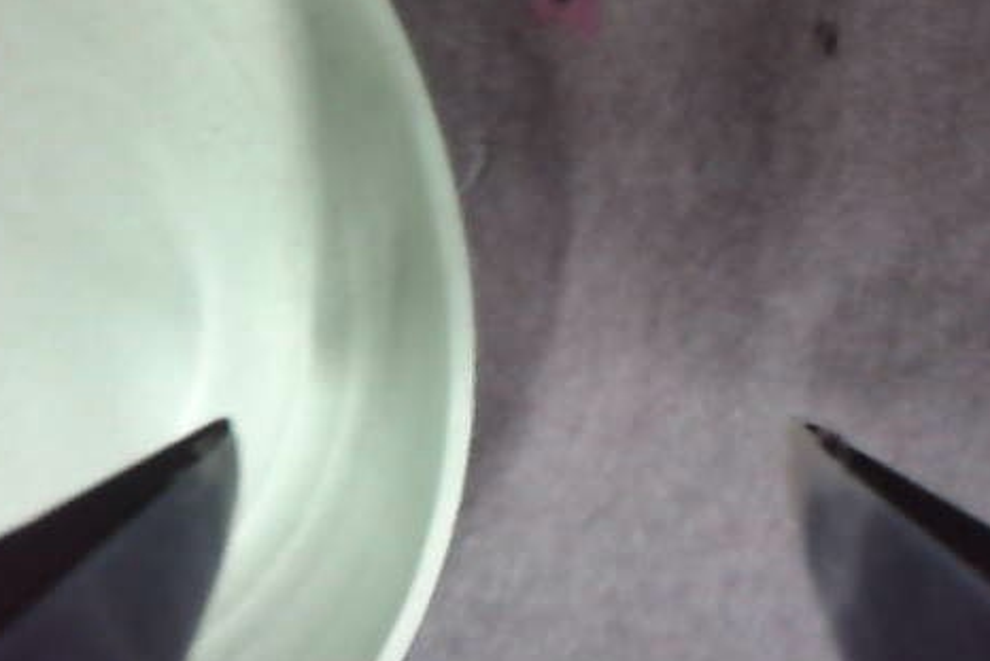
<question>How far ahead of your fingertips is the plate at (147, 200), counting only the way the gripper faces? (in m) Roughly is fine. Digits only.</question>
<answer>0.03</answer>
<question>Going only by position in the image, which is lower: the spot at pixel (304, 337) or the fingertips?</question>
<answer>the fingertips</answer>
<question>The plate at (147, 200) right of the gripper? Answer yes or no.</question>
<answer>no</answer>
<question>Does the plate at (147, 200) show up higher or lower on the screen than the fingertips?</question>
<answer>higher</answer>
